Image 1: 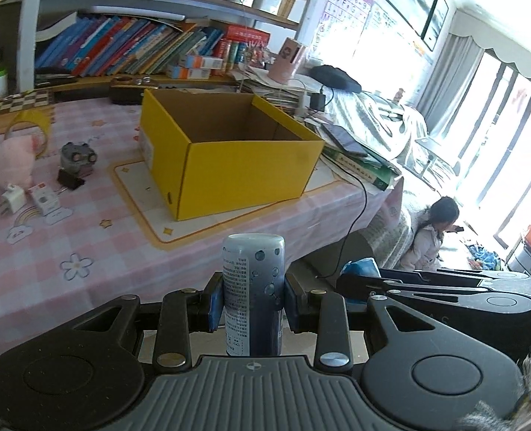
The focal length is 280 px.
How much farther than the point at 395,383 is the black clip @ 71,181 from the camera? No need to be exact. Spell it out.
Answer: two hundred eighty-four millimetres
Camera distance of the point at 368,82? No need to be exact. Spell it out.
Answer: two thousand twenty millimetres
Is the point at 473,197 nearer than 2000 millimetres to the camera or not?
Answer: no
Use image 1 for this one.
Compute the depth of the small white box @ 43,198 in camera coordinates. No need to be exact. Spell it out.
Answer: two hundred eighty-five millimetres
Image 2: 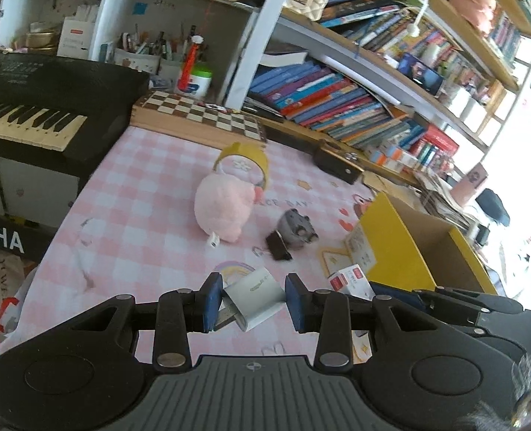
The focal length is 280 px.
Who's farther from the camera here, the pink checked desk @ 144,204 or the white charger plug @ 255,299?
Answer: the pink checked desk
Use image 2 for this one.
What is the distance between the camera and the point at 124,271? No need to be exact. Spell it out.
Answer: two hundred seventy millimetres
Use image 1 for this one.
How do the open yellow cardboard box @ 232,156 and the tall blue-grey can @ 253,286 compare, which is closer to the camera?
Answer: the tall blue-grey can
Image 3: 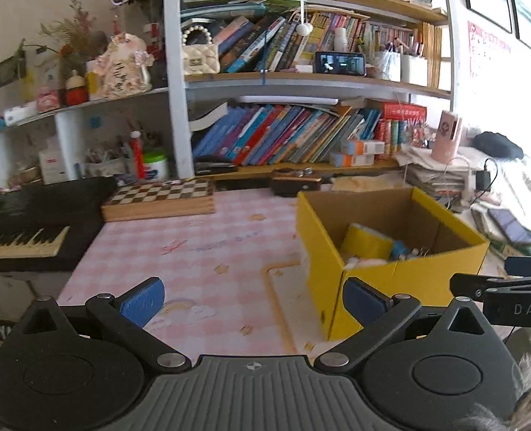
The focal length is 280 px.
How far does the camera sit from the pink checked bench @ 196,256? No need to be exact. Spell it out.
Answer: five hundred one millimetres
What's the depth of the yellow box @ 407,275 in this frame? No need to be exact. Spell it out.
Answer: two hundred eighty-four millimetres
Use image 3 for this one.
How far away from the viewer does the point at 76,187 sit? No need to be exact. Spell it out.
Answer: six hundred eighty-four millimetres
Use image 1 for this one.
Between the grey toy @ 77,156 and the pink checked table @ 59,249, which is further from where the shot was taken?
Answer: the grey toy
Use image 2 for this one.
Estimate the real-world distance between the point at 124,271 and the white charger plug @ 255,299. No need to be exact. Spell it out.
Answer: one hundred ninety-nine millimetres
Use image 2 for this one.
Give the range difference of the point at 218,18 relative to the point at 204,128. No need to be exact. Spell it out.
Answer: one hundred eighty-three millimetres
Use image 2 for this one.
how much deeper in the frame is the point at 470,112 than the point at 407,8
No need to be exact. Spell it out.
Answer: one hundred fifty-two millimetres
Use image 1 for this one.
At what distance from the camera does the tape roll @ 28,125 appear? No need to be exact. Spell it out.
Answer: three hundred fifteen millimetres
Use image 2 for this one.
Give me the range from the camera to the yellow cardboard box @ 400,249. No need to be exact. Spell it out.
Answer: three hundred fifty-two millimetres
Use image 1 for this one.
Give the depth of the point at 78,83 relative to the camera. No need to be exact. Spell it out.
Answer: five hundred seventy-two millimetres
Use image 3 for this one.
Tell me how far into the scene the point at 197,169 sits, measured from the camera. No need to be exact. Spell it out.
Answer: seven hundred ninety-six millimetres
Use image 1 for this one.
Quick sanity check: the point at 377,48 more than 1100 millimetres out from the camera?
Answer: yes
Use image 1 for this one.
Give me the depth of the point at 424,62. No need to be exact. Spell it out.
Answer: two thousand five hundred thirty millimetres
